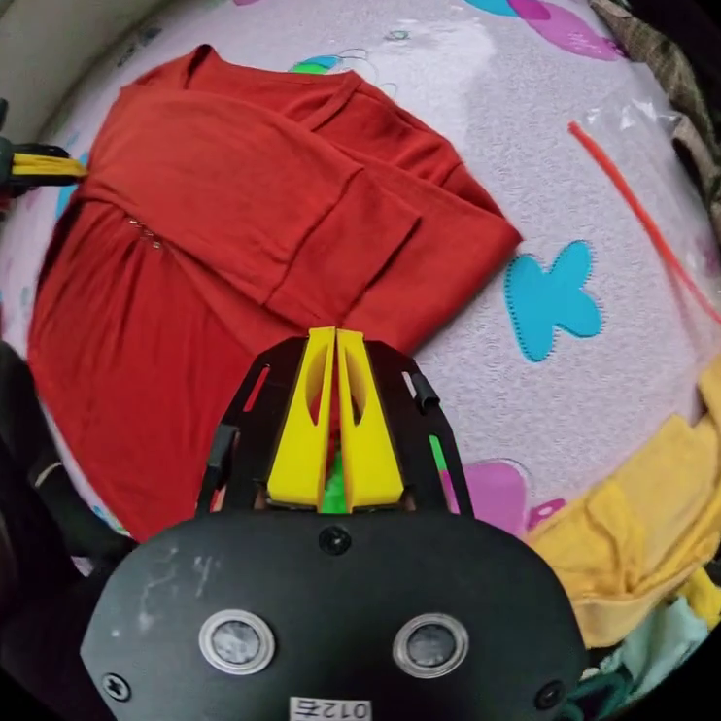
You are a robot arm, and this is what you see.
How much distance separates the camera from pixel (217, 117) in mm? Number only.
Answer:
169
Pixel (133, 157) — depth in mm? Number only.
Answer:
180
Pixel (179, 119) — depth in mm? Number only.
Answer:
171
Can you tell me whether pixel (162, 275) or pixel (415, 231) is closer to the camera?
Answer:
pixel (415, 231)
what is distance between pixel (415, 231) and pixel (162, 275)
Use mm. Number only.
Answer:
221
